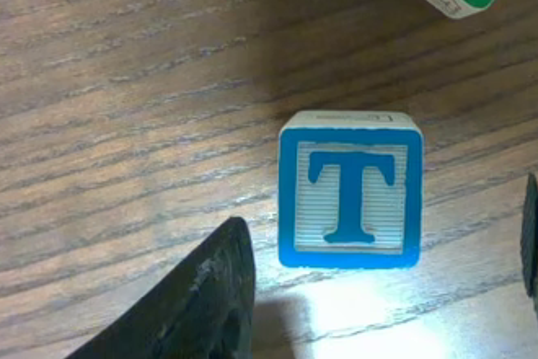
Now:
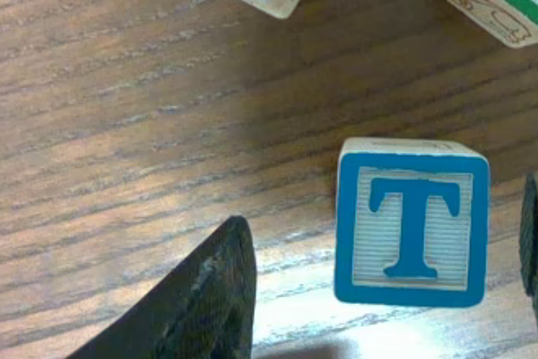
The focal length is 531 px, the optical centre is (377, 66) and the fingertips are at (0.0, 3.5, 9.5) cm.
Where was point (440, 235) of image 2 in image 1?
[377, 203]
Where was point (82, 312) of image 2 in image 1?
[44, 271]
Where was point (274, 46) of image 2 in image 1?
[220, 18]
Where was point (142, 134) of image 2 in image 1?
[95, 104]
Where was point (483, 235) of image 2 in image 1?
[418, 202]
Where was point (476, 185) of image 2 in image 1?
[411, 156]
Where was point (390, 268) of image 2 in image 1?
[330, 235]
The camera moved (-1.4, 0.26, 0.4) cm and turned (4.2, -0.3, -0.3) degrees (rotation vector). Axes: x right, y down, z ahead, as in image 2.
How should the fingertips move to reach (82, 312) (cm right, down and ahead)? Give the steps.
Match in image 1: (44, 271)
Lens distortion: small
Without the rotation = (44, 271) rotated by (-4.2, 0.3, 0.3) degrees = (36, 315)
Shift in x = 36 − 82 = -46 px
Pixels from centre = 36 − 377 = -341 px
Depth = (focal length × move right − pixels from centre × move ahead) / shift = (531 × (-1.4) − (-341) × 0.4) / (-46) = (-743.4 − (-136.4)) / (-46) = -607 / (-46) = 13.2 cm
Right of the camera = (x − centre x) × depth / focal length = (82 − 377) × 13.2 / 531 = -7.3 cm
Down from the camera = (y − centre y) × depth / focal length = (312 − 66) × 13.2 / 531 = 6.1 cm
Offset = (right, down, depth) − fingertips = (-7.3, 6.1, 13.2) − (0.0, 3.5, 9.5) = (-7.3, 2.6, 3.7) cm
Between the fingers? no
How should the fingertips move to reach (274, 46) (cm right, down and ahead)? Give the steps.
Match in image 1: (220, 18)
Lens distortion: small
Without the rotation = (220, 18) rotated by (-4.2, 0.3, 0.3) degrees = (224, 56)
Shift in x = 224 − 274 = -50 px
Pixels from centre = 224 − 377 = -153 px
Depth = (focal length × move right − pixels from centre × move ahead) / shift = (531 × (-1.4) − (-153) × 0.4) / (-50) = (-743.4 − (-61.2)) / (-50) = -682.2 / (-50) = 13.6 cm
Right of the camera = (x − centre x) × depth / focal length = (274 − 377) × 13.6 / 531 = -2.6 cm
Down from the camera = (y − centre y) × depth / focal length = (46 − 66) × 13.6 / 531 = -0.5 cm
Offset = (right, down, depth) − fingertips = (-2.6, -0.5, 13.6) − (0.0, 3.5, 9.5) = (-2.6, -4.0, 4.1) cm
Between the fingers? no
